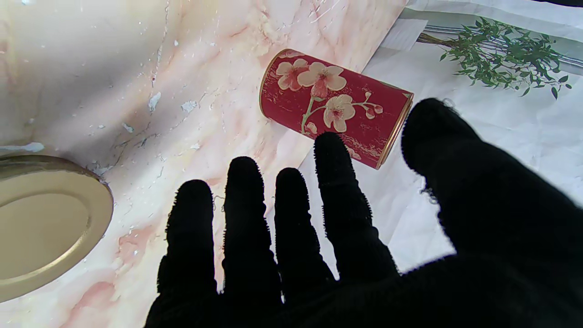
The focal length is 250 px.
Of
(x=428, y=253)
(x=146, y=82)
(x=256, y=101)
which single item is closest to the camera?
(x=146, y=82)

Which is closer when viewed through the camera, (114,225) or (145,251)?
(114,225)

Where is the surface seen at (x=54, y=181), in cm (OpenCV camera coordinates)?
(-14.2, 1.2, 14.4)

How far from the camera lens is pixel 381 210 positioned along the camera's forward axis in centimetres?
49.1

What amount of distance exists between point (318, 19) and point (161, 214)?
1.134ft

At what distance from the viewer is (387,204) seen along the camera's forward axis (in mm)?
497

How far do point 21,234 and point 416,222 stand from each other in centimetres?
50.9

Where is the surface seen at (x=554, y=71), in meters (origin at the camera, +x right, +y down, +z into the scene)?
(0.657, -0.228, 0.620)

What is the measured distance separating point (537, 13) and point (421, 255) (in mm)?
839

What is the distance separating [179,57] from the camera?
20.3cm

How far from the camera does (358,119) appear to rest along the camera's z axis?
0.269 meters

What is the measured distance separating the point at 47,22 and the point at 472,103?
2.445ft

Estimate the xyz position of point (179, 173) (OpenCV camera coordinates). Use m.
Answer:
(-0.123, 0.013, 0.261)

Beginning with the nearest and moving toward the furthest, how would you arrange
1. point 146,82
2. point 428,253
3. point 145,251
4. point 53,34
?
point 53,34 → point 146,82 → point 145,251 → point 428,253

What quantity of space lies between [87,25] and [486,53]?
871 millimetres

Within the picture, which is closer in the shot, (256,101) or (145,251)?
(145,251)

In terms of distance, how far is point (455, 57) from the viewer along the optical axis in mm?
693

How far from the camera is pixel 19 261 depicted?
14.4 cm

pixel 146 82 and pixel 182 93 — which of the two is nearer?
pixel 146 82

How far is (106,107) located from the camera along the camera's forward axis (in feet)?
0.560

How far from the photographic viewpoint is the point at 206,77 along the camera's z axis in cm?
23.8

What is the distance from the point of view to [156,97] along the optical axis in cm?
20.1

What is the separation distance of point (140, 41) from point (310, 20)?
10.11 inches
